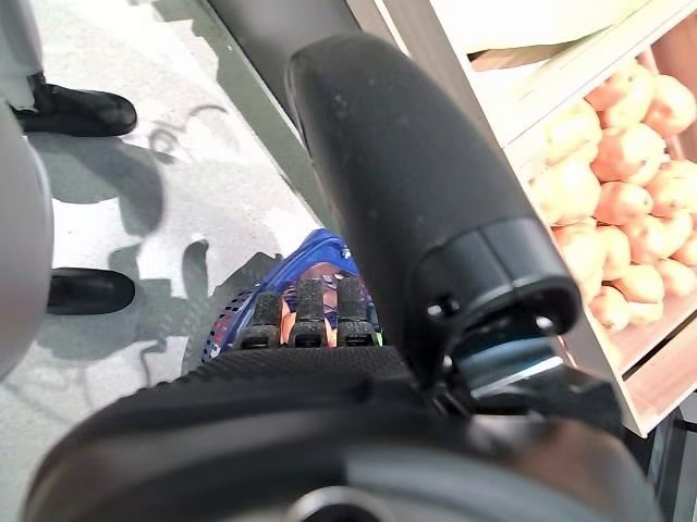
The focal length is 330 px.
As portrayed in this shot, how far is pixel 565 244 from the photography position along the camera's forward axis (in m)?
0.283

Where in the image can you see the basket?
(319,251)

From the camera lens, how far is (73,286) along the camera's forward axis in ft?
1.590

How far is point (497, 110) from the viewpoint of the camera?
0.219 m

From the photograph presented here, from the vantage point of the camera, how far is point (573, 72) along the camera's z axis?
23.4 centimetres
